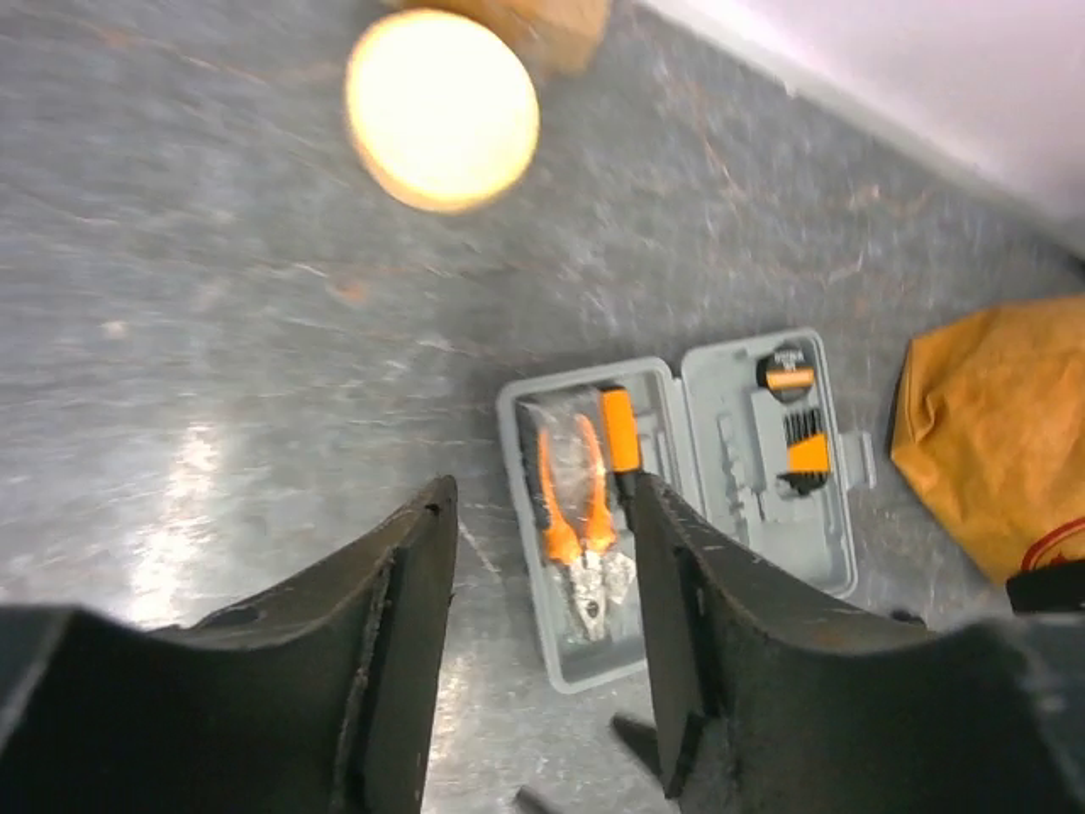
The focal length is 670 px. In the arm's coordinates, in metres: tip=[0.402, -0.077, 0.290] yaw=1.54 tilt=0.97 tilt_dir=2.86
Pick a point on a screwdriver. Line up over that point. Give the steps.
Screwdriver: pixel (619, 434)
Going straight down, the gripper lands at: (395, 465)
Error right in the image ~ 0.140 m
Error up in the image ~ 0.018 m
Image right, in the arm's axes = (cos(yaw), sin(yaw)) = (cos(1.54), sin(1.54)) = (0.031, 1.000)
Image up, in the arm's axes = (-sin(yaw), cos(yaw)) = (-1.000, 0.031)
Move = error right * image right + error up * image up = 0.140 * (0.031, 1.000) + 0.018 * (-1.000, 0.031) = (-0.014, 0.141) m
New position = tip + move = (0.402, -0.077) + (-0.014, 0.141) = (0.388, 0.064) m
Length of the move = sqrt((-0.014)**2 + 0.141**2) = 0.142 m
Lined up before moving (within 0.02 m)? 0.142 >= 0.02, so no
